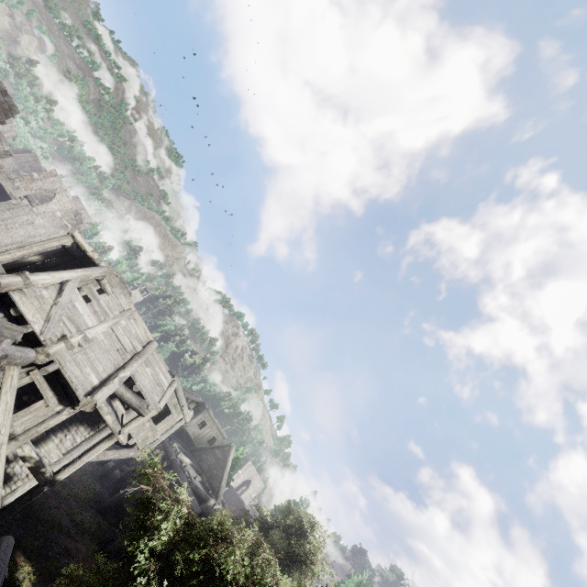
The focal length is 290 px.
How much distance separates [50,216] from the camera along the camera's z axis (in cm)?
3828

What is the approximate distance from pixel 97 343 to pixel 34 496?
624 centimetres

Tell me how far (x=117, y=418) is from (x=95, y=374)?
13.0ft

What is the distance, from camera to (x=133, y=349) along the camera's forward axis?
1419 centimetres

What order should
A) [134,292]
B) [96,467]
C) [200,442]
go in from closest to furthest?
[96,467] < [200,442] < [134,292]

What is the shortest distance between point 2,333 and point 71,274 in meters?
7.06

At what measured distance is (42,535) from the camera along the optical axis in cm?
1404

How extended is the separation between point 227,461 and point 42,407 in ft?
54.2

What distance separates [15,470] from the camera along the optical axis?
12.8 meters

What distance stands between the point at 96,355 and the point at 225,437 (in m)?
27.8

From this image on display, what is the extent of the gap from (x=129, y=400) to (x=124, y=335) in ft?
9.80

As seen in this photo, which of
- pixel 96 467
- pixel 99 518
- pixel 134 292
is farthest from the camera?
pixel 134 292

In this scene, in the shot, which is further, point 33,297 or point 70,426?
point 70,426

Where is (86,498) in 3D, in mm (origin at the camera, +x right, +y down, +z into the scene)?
(-13807, 13685, 19594)

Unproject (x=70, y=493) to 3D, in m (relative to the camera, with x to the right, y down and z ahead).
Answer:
(-13.83, 12.41, 18.17)

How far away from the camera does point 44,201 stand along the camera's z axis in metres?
47.2

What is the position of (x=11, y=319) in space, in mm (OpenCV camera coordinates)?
(-9249, 857, 9625)

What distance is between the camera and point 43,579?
1226 centimetres

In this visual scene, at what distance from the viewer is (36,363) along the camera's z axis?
32.1 feet

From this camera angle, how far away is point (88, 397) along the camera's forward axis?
10047 millimetres

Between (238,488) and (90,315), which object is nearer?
(90,315)

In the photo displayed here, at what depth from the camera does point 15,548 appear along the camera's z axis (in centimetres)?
1258

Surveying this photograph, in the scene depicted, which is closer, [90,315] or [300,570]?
[90,315]
